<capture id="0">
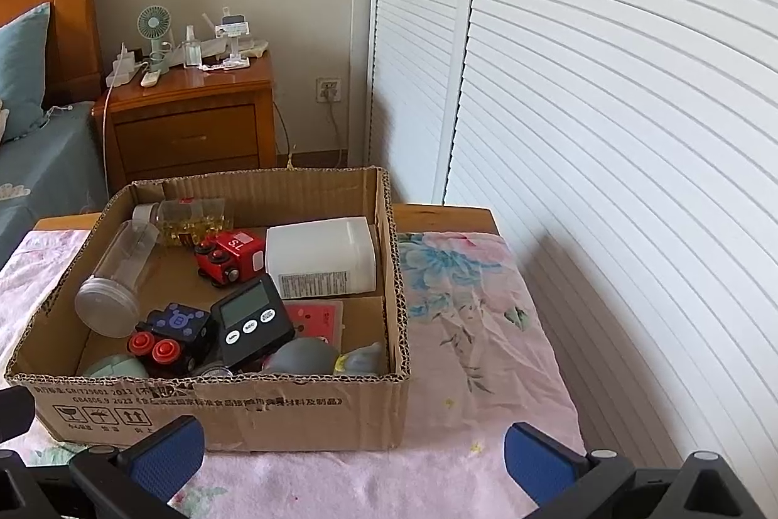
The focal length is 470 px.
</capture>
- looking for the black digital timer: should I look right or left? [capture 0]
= left
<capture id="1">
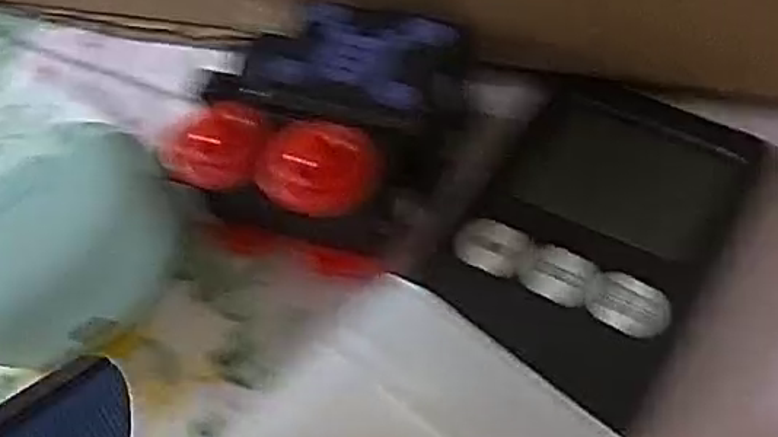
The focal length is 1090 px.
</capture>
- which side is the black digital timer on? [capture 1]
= right
